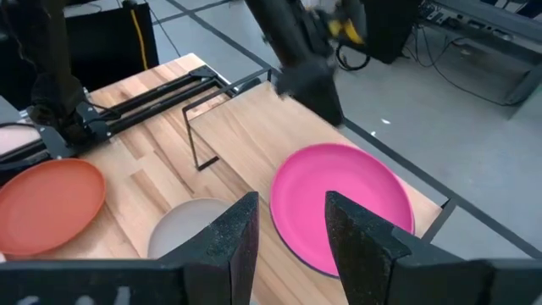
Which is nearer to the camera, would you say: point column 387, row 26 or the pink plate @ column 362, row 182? Comparing point column 387, row 26 with the pink plate @ column 362, row 182, the nearer to the camera is the pink plate @ column 362, row 182.
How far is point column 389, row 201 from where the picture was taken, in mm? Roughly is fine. Seen from the camera, point column 389, row 201 lies at a depth of 401 mm.
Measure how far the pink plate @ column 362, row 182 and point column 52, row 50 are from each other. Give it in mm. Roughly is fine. As the crow flies, the pink plate @ column 362, row 182 to point column 52, row 50 is 537 mm.
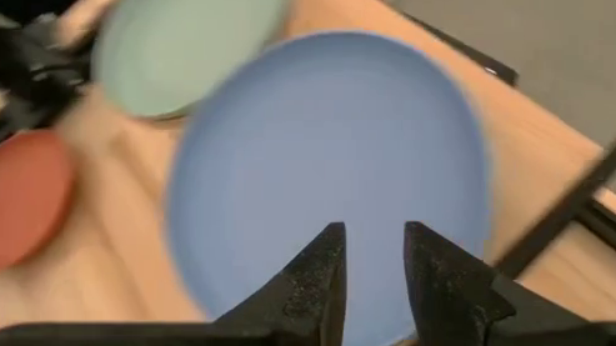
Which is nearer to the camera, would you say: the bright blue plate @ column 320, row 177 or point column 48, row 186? Comparing the bright blue plate @ column 320, row 177 with point column 48, row 186, the nearer to the camera is the bright blue plate @ column 320, row 177.
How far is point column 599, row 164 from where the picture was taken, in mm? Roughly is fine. Seen from the camera, point column 599, row 164 lies at a depth of 208 mm.
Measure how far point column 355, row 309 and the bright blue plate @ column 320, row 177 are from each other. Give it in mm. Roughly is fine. As the crow flies, point column 355, row 309 to the bright blue plate @ column 320, row 177 is 92 mm.
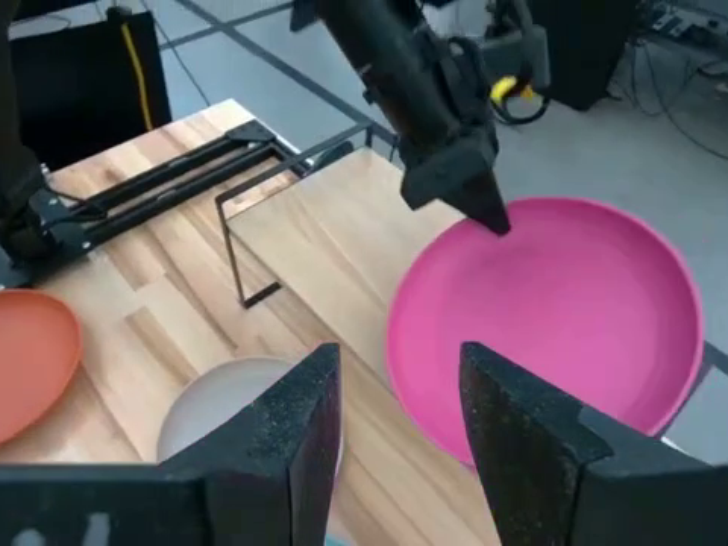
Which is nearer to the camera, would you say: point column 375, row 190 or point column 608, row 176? Comparing point column 375, row 190 with point column 608, row 176, the nearer to the camera is point column 375, row 190.
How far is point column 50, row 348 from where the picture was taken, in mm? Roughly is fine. Seen from the camera, point column 50, row 348 lies at a depth of 560 mm.
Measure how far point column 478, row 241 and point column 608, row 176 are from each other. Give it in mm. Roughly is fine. As the crow flies, point column 478, row 241 to point column 608, row 176 is 2057 mm.
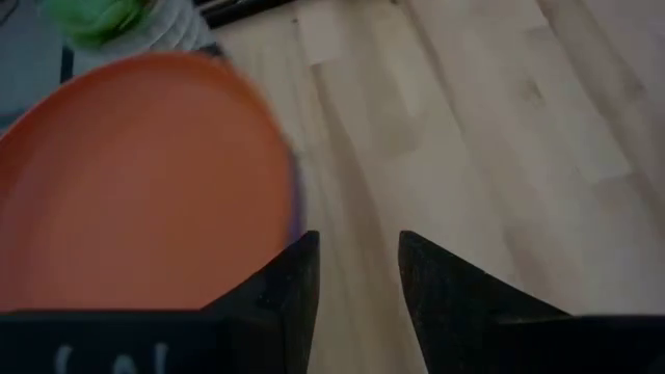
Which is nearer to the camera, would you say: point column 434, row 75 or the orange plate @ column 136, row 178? Comparing point column 434, row 75 with the orange plate @ column 136, row 178, the nearer to the camera is the orange plate @ column 136, row 178.
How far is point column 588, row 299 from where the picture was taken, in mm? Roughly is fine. Seen from the camera, point column 588, row 299 lies at a depth of 295 mm.
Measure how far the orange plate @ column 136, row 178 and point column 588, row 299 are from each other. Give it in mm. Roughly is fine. As the crow flies, the orange plate @ column 136, row 178 to point column 588, row 299 is 378 mm.
